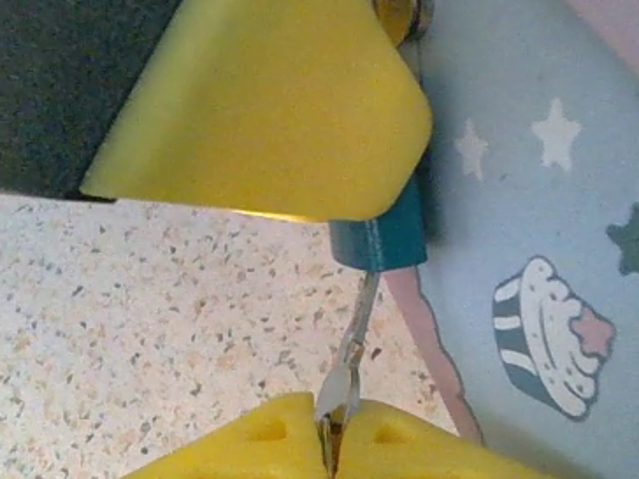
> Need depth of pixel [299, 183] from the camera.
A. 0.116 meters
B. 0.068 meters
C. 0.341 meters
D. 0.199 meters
B. 0.068 meters
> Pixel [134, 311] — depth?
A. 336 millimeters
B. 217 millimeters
B. 217 millimeters
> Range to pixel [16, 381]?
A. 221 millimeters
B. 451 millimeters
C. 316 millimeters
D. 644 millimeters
A. 221 millimeters
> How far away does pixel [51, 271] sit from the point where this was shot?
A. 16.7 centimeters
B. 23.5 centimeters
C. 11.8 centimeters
B. 23.5 centimeters
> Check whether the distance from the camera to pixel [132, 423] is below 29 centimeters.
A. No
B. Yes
B. Yes
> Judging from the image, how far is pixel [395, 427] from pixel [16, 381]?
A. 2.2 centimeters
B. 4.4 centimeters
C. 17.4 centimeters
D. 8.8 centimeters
C. 17.4 centimeters
